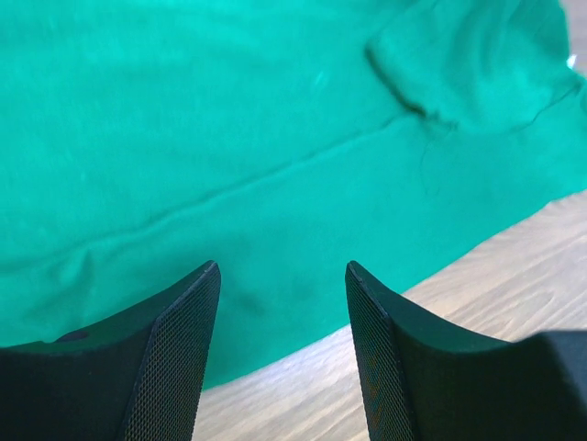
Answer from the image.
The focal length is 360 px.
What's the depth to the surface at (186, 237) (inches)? Approximately 7.5 in
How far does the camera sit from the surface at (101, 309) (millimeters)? Approximately 171 mm
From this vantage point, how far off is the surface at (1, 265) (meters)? Approximately 0.157 m
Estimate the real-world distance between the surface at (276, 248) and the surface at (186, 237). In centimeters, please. Approximately 5.2 cm
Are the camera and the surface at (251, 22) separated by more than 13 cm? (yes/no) Yes
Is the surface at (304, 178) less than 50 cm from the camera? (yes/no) Yes
